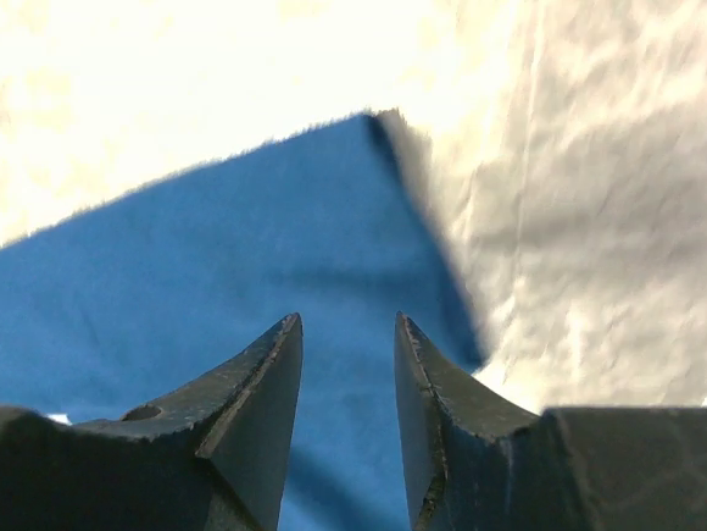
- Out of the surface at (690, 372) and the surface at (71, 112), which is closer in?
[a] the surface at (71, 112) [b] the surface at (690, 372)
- b
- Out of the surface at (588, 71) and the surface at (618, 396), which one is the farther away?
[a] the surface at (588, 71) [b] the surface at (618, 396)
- b
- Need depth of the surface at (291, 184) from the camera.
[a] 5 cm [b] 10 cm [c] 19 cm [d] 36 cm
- c
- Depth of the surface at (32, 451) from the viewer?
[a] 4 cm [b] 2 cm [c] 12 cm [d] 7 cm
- a
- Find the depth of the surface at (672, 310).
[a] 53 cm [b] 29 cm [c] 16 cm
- c
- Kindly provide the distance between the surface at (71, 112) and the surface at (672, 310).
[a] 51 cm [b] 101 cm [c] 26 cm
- c
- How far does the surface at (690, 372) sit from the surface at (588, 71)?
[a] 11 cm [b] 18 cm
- a
